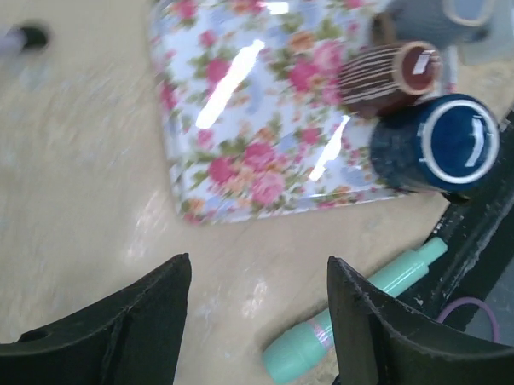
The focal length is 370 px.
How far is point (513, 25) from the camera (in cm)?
33.1
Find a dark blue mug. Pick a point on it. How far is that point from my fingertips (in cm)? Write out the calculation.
Where the fingertips would meet: pixel (258, 264), depth ≈ 14.8 cm
Dark blue mug: pixel (434, 141), depth ≈ 30.1 cm
Ahead = object depth − fingertip depth = 30.1 − 14.8 = 15.3 cm
Right of the fingertips ≈ 13.7 cm
Down from the fingertips ≈ -7.6 cm
Total distance = √(ahead² + right² + down²) = √(15.3² + 13.7² + (-7.6)²) = 21.9 cm
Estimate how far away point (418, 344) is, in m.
0.065
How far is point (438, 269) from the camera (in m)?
0.423
